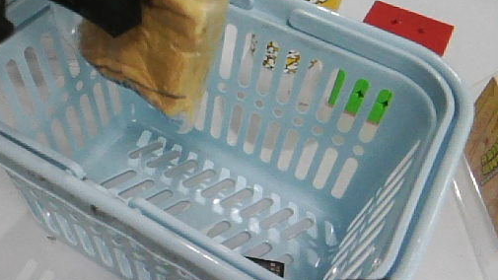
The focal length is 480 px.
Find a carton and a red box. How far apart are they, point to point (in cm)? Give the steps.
Carton: at (497, 159), depth ≈ 47.0 cm
Red box: at (408, 26), depth ≈ 51.8 cm
Difference across the image ≈ 15.7 cm
Depth difference = 51.8 − 47.0 = 4.8 cm
Distance = √(difference across the image² + depth difference²) = √(15.7² + 4.8²) = 16.4 cm
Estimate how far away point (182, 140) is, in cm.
51.1
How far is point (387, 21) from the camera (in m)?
0.52
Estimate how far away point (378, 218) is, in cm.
32.0
